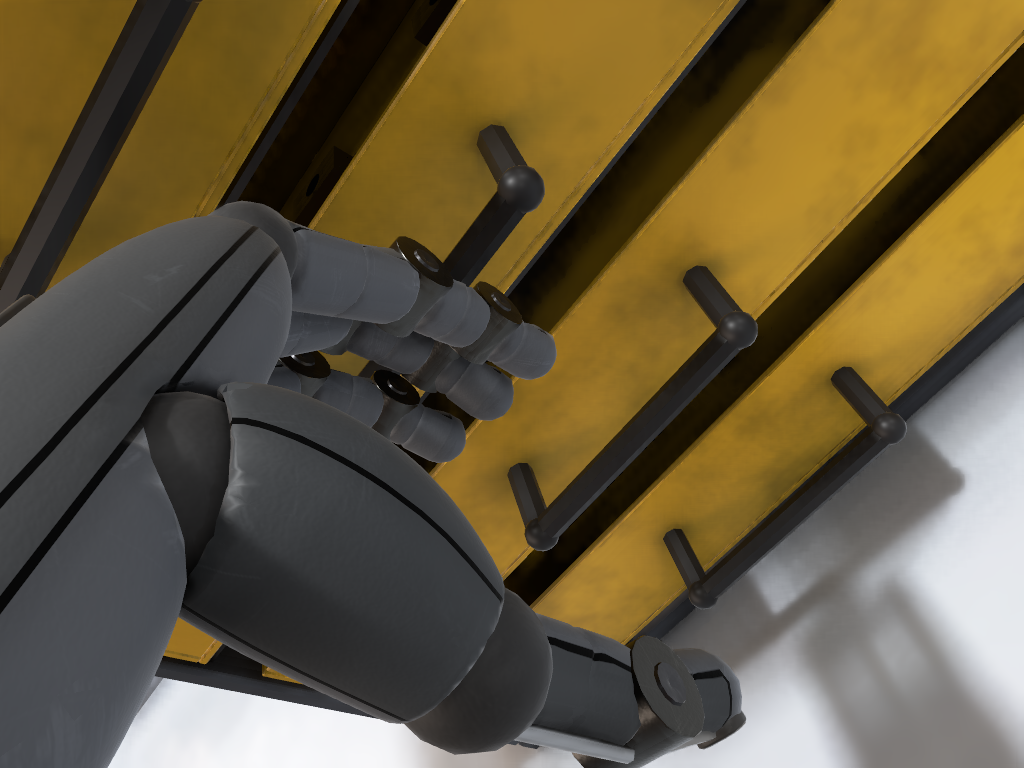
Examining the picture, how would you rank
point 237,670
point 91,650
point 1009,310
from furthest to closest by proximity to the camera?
point 237,670
point 1009,310
point 91,650

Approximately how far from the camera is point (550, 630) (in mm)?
101

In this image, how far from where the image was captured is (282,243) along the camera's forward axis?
0.391ft

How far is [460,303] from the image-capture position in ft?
0.517

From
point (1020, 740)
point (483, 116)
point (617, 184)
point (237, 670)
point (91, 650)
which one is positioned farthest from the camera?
point (617, 184)

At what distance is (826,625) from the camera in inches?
11.41

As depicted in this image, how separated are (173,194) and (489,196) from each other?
71mm

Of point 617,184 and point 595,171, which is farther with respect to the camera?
point 617,184

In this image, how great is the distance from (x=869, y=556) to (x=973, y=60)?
15.8 centimetres

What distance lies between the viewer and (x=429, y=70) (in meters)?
0.183

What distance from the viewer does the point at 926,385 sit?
11.21 inches

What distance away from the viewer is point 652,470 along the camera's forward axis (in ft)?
1.177

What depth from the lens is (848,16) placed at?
0.198 m

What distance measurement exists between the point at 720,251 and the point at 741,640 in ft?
0.516

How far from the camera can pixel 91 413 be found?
0.236ft

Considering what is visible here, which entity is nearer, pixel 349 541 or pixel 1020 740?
pixel 349 541

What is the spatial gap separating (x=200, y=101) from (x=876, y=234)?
0.796 feet

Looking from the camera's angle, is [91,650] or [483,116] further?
[483,116]

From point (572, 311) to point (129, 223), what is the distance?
0.111 m

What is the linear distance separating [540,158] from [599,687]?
133 millimetres

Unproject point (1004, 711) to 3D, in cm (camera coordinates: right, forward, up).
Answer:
(13.8, 23.9, -9.2)

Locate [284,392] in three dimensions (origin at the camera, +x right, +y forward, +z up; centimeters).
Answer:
(-2.3, 8.5, -0.1)

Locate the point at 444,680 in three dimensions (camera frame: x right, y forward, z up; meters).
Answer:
(-0.007, 0.086, -0.030)
